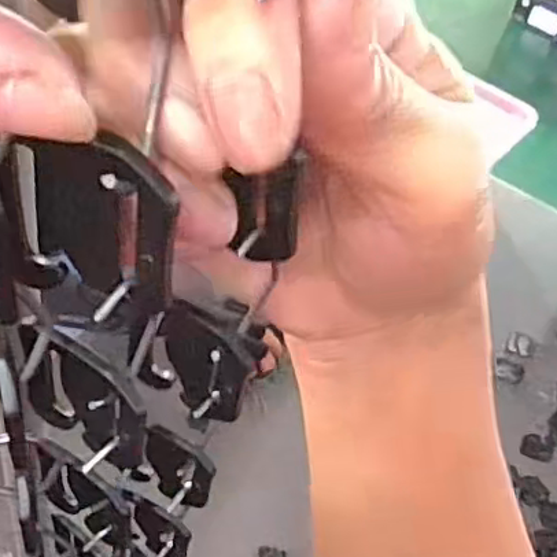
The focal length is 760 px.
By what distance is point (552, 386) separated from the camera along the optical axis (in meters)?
1.082

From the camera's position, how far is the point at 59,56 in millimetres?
95

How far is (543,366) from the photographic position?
3.616 ft

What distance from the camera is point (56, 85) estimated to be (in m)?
0.095

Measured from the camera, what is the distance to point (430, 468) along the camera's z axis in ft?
0.717

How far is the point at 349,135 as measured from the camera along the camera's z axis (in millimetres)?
131

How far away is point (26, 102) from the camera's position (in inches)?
3.71

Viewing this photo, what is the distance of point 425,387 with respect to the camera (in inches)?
8.22
